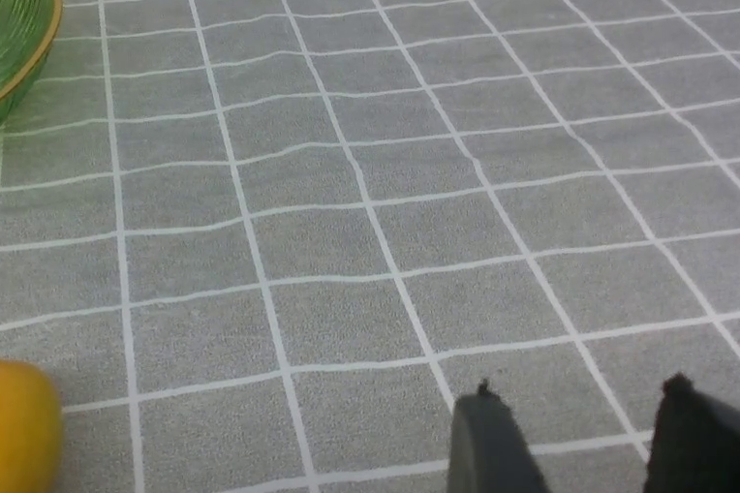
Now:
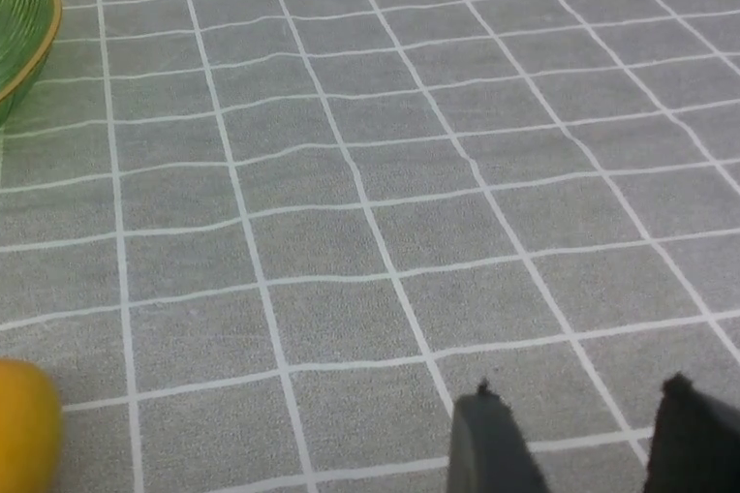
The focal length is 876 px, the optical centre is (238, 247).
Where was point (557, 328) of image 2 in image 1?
[561, 329]
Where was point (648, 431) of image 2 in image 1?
[651, 433]
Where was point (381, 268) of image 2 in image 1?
[383, 268]
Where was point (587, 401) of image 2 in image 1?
[591, 403]
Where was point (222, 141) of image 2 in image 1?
[223, 140]
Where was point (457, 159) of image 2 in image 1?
[460, 158]
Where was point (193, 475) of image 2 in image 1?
[194, 477]
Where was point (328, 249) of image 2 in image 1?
[331, 249]
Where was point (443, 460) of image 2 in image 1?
[445, 462]
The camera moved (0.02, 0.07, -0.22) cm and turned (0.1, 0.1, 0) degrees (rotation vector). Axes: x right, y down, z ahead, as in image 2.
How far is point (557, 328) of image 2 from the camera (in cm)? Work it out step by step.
In image 1: (561, 329)
Lens distortion: small
Corrected for the turn = (561, 329) rotated by (-0.1, -0.1, 0) degrees = (559, 330)
Disparity in x = 559 − 557 = 2 px, too small to triangulate
Depth by eye ≈ 29.1 cm
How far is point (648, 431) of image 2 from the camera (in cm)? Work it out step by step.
In image 1: (651, 433)
Lens distortion: small
Corrected for the turn = (651, 433) rotated by (-0.1, -0.1, 0) degrees = (649, 434)
Disparity in y = 434 − 431 = 3 px, too small to triangulate
Depth by eye ≈ 26.0 cm
